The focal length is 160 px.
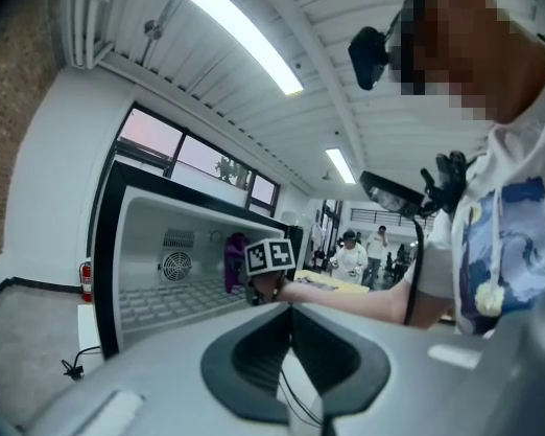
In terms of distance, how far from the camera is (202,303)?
26.8cm

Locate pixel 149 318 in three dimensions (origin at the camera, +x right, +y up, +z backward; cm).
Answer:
(-18.6, -14.5, -17.9)

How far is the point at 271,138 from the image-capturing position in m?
2.31

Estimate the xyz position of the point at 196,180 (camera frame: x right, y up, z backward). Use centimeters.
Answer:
(-114.9, 57.7, -228.6)

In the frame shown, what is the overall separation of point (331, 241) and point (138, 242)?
404.5 cm

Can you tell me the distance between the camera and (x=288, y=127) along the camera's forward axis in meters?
1.96

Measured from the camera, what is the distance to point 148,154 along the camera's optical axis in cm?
169.7

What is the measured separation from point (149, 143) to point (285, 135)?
1.84 m

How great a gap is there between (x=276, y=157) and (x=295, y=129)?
0.95 meters

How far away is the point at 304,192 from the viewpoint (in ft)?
12.78

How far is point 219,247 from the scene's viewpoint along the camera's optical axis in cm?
43.0

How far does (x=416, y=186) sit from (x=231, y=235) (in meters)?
3.38

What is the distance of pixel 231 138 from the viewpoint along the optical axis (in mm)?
2188

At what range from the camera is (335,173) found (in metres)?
2.87

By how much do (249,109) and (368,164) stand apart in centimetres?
193.2

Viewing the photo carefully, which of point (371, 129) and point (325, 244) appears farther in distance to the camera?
point (325, 244)

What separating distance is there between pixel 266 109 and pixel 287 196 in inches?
78.38

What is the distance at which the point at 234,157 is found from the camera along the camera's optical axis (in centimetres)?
270.0

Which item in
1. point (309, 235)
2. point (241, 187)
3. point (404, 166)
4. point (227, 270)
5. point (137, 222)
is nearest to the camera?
point (137, 222)

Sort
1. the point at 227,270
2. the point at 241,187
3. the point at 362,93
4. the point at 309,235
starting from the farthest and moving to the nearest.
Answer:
the point at 309,235 → the point at 241,187 → the point at 362,93 → the point at 227,270

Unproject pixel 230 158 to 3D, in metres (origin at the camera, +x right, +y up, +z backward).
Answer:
(-0.736, 1.034, -2.648)

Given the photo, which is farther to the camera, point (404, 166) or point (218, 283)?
point (404, 166)

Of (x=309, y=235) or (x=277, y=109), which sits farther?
(x=309, y=235)
